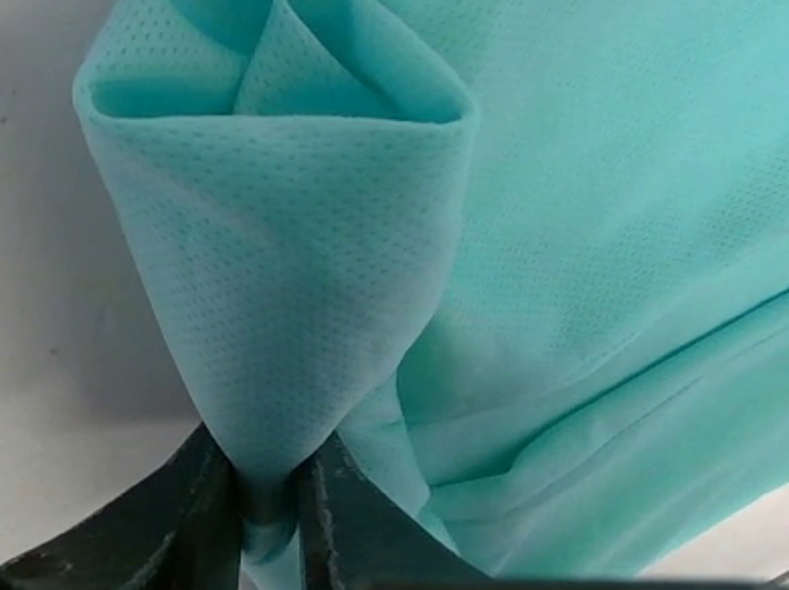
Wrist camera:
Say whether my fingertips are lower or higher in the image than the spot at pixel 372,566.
higher
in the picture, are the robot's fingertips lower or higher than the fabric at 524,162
lower
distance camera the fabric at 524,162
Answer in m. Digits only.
0.136
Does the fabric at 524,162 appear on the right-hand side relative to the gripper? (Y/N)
Y
